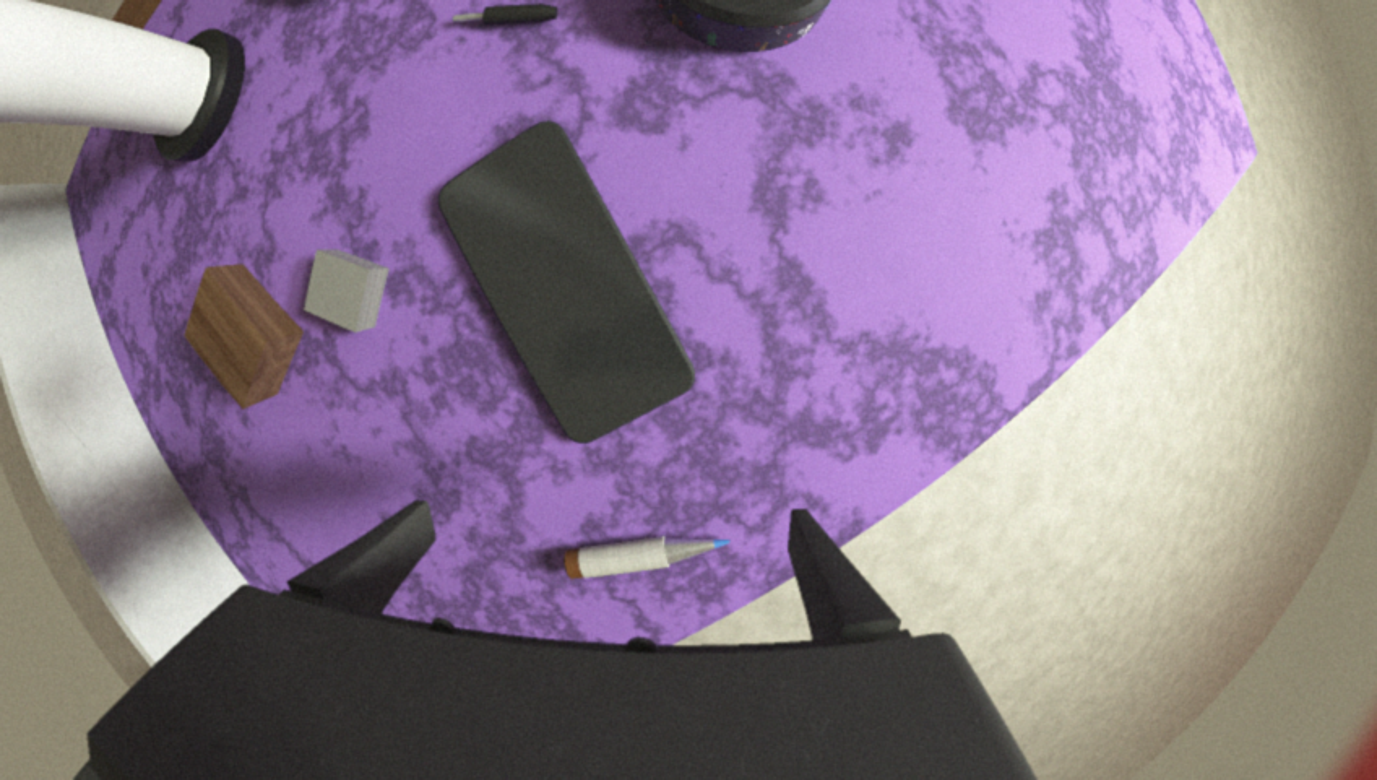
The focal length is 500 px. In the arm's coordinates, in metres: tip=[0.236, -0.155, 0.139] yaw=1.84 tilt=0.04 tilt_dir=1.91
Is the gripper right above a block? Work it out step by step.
Block: pixel (346, 290)
Spot straight below the gripper: (629, 416)
Offset right in the picture ~ -0.137 m
Offset up in the picture ~ 0.067 m
Picture right, in the arm's axes = (cos(yaw), sin(yaw)) = (cos(1.84), sin(1.84)) = (-0.266, 0.964)
Picture up, in the arm's axes = (-sin(yaw), cos(yaw)) = (-0.964, -0.266)
Move = offset right * picture right + offset up * picture up = -0.137 * (-0.266, 0.964) + 0.067 * (-0.964, -0.266) = (-0.028, -0.150) m
New position = tip + move = (0.236, -0.155) + (-0.028, -0.150) = (0.208, -0.305) m
Distance to move = sqrt((-0.028)**2 + (-0.150)**2) = 0.153 m
Lined up (within 0.02 m)? 0.153 >= 0.02, so no
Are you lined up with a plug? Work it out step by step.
Plug: pixel (512, 13)
Spot straight below the gripper: (629, 416)
Offset right in the picture ~ -0.054 m
Offset up in the picture ~ 0.194 m
Picture right, in the arm's axes = (cos(yaw), sin(yaw)) = (cos(1.84), sin(1.84)) = (-0.266, 0.964)
Picture up, in the arm's axes = (-sin(yaw), cos(yaw)) = (-0.964, -0.266)
Move = offset right * picture right + offset up * picture up = -0.054 * (-0.266, 0.964) + 0.194 * (-0.964, -0.266) = (-0.173, -0.104) m
New position = tip + move = (0.236, -0.155) + (-0.173, -0.104) = (0.063, -0.259) m
Distance to move = sqrt((-0.173)**2 + (-0.104)**2) = 0.202 m
Lined up (within 0.02 m)? 0.202 >= 0.02, so no
